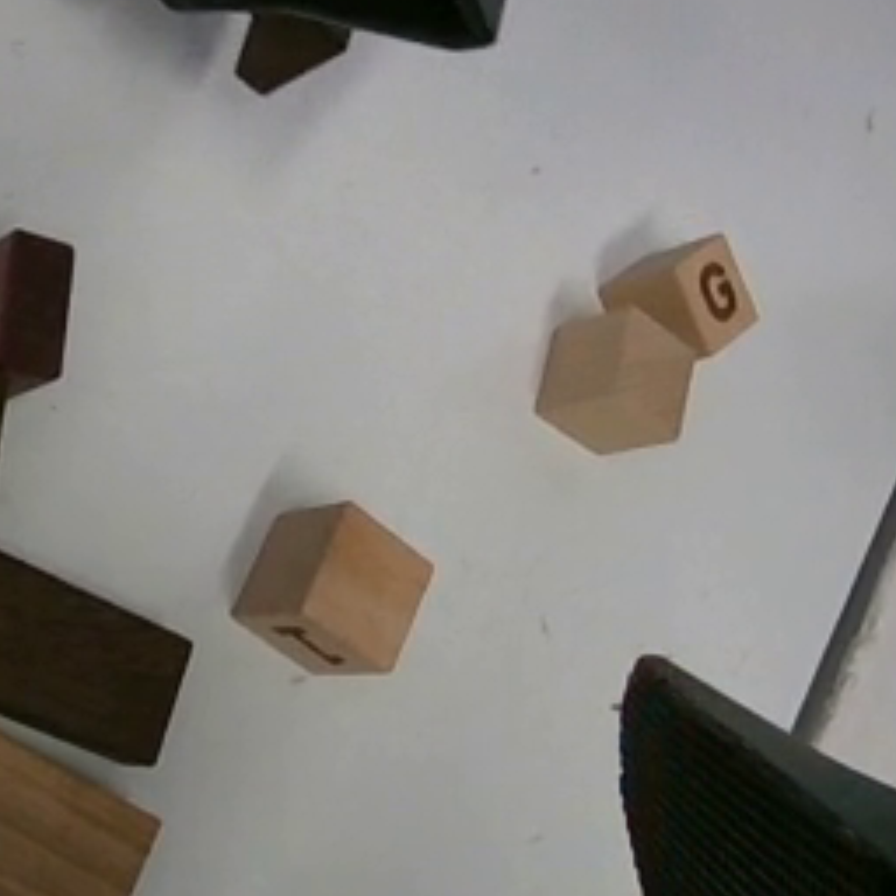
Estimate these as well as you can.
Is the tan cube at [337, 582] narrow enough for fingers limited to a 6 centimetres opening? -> Yep
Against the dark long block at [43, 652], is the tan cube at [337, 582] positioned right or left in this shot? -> Right
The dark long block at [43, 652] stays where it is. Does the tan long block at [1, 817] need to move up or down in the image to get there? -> Up
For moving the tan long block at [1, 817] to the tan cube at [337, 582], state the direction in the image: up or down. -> Up
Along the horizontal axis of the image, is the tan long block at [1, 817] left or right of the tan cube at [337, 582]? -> Left
